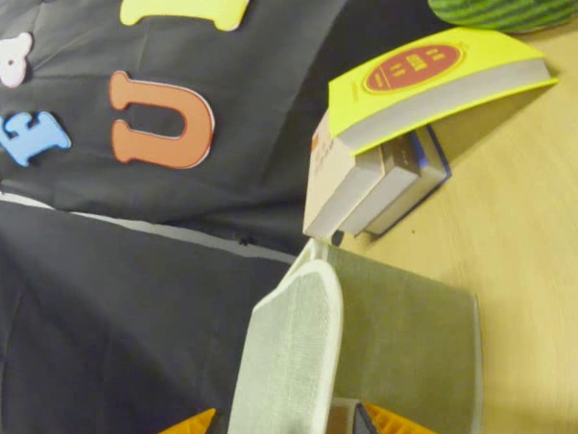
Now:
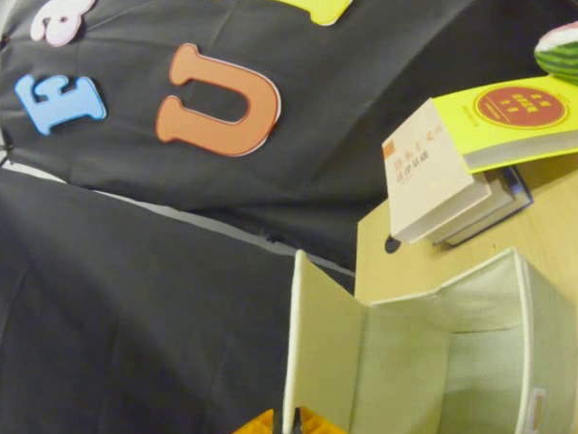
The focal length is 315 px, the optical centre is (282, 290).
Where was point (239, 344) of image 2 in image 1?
[217, 345]
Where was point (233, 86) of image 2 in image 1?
[167, 104]
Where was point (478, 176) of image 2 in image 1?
[364, 157]
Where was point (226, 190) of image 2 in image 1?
[188, 200]
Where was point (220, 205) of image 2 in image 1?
[187, 215]
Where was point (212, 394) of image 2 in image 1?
[200, 391]
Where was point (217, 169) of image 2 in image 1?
[175, 182]
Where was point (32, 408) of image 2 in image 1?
[38, 414]
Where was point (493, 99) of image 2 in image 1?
[385, 66]
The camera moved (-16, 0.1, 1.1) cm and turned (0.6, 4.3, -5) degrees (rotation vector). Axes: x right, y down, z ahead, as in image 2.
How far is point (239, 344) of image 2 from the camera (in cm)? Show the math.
In image 1: (217, 345)
Lens distortion: too large to triangulate
Depth: about 91.0 cm
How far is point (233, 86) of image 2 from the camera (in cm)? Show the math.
In image 1: (167, 104)
Lens distortion: too large to triangulate
Depth: about 55.1 cm
